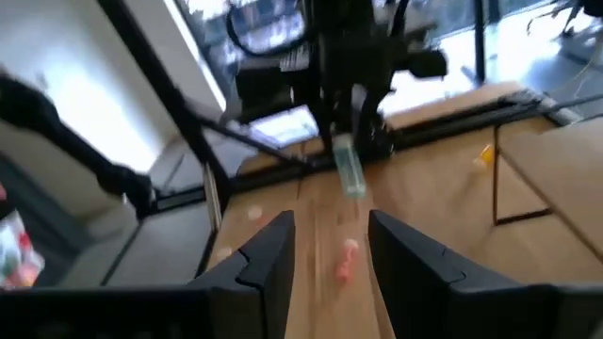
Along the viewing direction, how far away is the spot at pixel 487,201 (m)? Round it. The spot at pixel 487,201 sits about 0.51 m away.
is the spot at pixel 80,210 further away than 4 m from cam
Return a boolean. False
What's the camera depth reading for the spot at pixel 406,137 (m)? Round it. The camera is 0.70 m from the spot at pixel 406,137.
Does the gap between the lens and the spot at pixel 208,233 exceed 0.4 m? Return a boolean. True
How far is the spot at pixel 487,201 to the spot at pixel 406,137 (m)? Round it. It comes to 0.25 m.
